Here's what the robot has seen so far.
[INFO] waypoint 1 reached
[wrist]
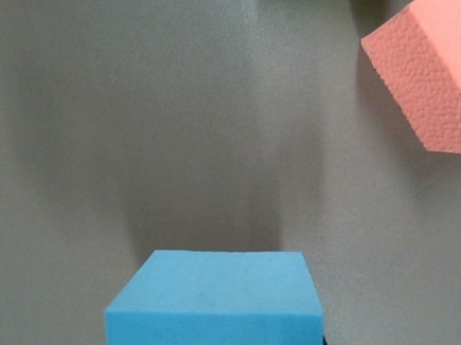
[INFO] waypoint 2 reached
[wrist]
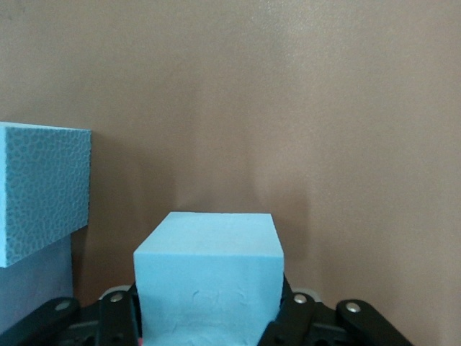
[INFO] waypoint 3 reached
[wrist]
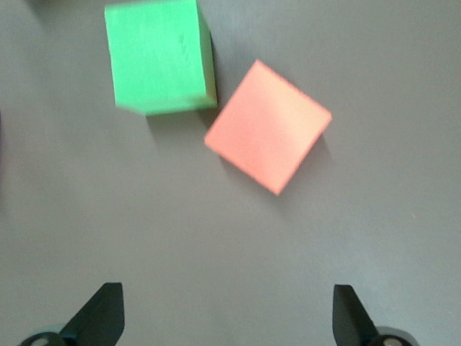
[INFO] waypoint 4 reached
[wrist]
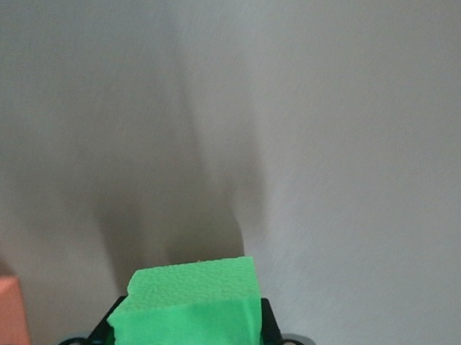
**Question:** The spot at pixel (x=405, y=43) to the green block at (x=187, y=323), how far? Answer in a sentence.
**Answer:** The distance separating the spot at pixel (x=405, y=43) and the green block at (x=187, y=323) is roughly 171 mm.

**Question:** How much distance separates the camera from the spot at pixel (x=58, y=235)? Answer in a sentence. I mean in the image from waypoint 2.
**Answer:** The camera is separated from the spot at pixel (x=58, y=235) by 147 mm.

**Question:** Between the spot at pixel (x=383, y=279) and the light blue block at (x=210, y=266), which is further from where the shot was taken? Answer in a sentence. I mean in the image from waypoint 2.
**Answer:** Between the light blue block at (x=210, y=266) and the spot at pixel (x=383, y=279), the object deeper in the scene is the spot at pixel (x=383, y=279).

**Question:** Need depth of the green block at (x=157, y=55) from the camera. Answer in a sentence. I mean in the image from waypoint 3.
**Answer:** The green block at (x=157, y=55) appears at a camera distance of 230 mm.

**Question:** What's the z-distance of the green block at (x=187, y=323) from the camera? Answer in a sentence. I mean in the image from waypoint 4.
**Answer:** The green block at (x=187, y=323) has a depth from the camera of 122 mm.

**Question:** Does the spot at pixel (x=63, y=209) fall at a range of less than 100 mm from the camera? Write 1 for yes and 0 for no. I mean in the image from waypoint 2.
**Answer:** 0

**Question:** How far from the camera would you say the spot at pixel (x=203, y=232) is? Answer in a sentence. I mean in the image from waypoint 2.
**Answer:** The spot at pixel (x=203, y=232) appears at a camera distance of 131 mm.

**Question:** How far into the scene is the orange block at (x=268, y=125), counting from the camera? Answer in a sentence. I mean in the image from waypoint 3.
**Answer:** Seen from the camera, the orange block at (x=268, y=125) lies at a depth of 228 mm.

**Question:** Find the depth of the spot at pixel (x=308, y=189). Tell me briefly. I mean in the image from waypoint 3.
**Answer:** The depth of the spot at pixel (x=308, y=189) is 289 mm.

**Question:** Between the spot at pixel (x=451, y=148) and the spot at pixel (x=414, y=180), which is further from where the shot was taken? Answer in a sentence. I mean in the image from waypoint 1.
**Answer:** Comparing the spot at pixel (x=451, y=148) and the spot at pixel (x=414, y=180), the more distant object is the spot at pixel (x=414, y=180).

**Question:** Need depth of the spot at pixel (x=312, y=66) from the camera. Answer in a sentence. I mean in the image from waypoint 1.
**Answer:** The range from the camera to the spot at pixel (x=312, y=66) is 191 mm.

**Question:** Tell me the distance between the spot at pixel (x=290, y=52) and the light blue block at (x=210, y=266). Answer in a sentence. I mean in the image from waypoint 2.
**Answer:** The actual distance between the spot at pixel (x=290, y=52) and the light blue block at (x=210, y=266) is close to 119 mm.

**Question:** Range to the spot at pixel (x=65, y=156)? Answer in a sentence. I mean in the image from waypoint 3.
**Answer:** Measured from the camera, the spot at pixel (x=65, y=156) is 301 mm away.

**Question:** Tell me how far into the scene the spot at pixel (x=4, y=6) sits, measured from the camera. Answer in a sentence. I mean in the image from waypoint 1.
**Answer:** From the look of it, the spot at pixel (x=4, y=6) is 194 mm from the camera.

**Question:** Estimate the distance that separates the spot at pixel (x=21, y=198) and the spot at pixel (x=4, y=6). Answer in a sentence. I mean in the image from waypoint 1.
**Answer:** Measured point to point, the spot at pixel (x=21, y=198) and the spot at pixel (x=4, y=6) are 88 mm apart.

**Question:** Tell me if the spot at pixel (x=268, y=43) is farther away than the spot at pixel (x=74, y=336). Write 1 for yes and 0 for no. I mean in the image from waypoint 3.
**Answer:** 1

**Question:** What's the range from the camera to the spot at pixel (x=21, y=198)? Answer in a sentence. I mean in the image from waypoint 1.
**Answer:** The distance between the lens and the spot at pixel (x=21, y=198) is 202 mm.

